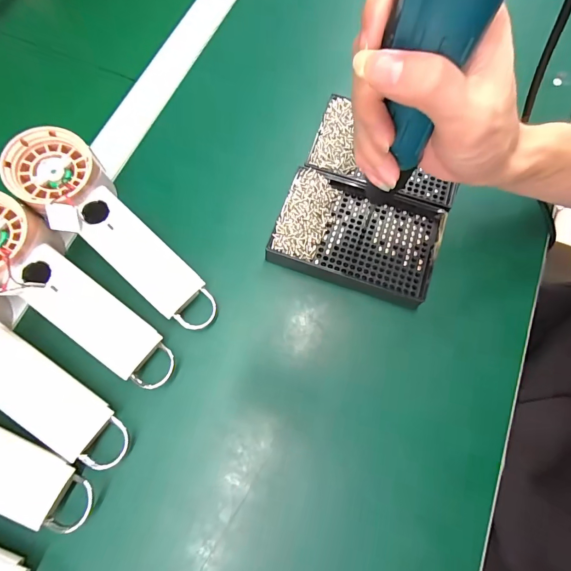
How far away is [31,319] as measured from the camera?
0.928 ft

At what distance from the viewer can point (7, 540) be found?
0.245 m

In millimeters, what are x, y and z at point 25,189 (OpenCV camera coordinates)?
(-198, -73, 272)

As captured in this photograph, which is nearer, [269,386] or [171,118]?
[269,386]

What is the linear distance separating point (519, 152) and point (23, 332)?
36.4 centimetres

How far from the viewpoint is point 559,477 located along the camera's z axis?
253 millimetres

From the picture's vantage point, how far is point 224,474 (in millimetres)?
262

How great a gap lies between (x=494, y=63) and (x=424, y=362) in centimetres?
21.3

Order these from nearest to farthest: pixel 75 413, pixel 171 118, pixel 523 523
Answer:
pixel 75 413, pixel 523 523, pixel 171 118

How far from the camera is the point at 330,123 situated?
1.079 feet

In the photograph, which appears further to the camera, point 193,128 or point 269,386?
point 193,128

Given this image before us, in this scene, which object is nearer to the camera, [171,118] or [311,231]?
[311,231]

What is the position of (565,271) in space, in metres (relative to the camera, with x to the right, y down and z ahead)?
(0.548, -0.028, 0.683)

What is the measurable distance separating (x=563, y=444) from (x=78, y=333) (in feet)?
1.189

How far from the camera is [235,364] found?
0.289 metres

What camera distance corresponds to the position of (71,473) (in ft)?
0.793

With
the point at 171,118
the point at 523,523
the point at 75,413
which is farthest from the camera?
the point at 171,118

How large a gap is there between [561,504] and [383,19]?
0.334 m

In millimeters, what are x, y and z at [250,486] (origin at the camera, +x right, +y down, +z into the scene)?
(-26, 148, 260)

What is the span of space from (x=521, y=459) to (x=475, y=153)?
9.86 inches

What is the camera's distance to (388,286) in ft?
0.960

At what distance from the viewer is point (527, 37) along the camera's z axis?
203 mm

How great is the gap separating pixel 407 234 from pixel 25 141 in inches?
12.33
